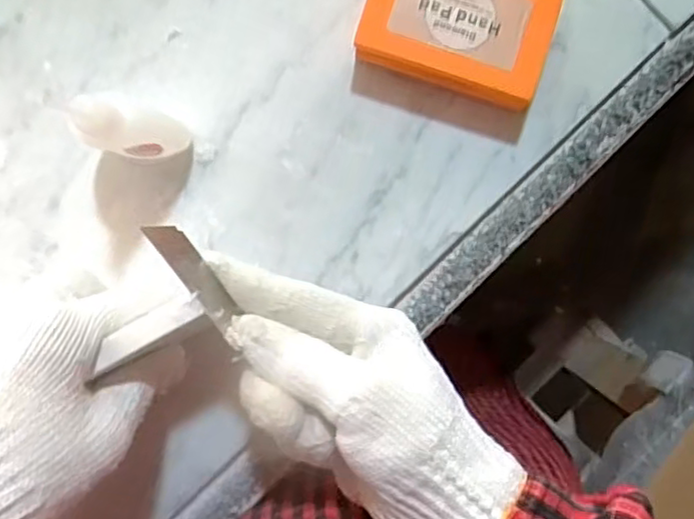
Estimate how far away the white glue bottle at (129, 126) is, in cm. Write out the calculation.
Opposite edges: (67, 113), (192, 144)
True size ≈ 5.9 cm
Apparent size = sqrt((192 - 67)^2 + (144 - 113)^2) = 129 px
Focal length ≈ 670 px
Distance from the camera = focal length * true size / apparent size = 670 * 5.9 / 129 = 30.6 cm
